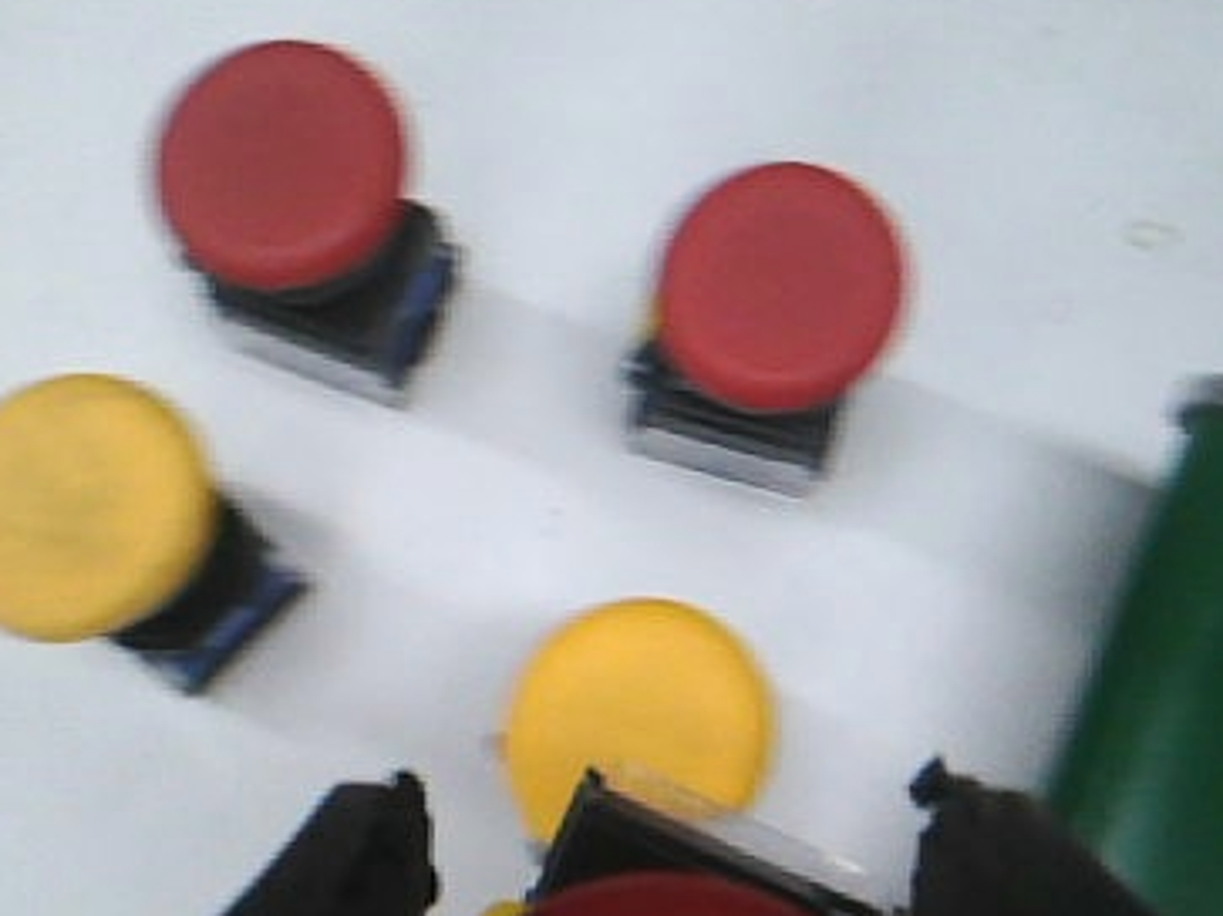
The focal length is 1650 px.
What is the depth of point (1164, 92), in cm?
32.9
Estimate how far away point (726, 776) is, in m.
0.227
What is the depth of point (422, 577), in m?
0.306
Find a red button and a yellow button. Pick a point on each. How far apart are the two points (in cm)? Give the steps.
Red button: pixel (281, 156), depth ≈ 24.2 cm
Yellow button: pixel (79, 503), depth ≈ 23.1 cm
Offset across the image ≈ 5.7 cm
Depth offset = 24.2 − 23.1 = 1.1 cm
Straight-line distance = √(offset across the image² + depth offset²) = √(5.7² + 1.1²) = 5.8 cm
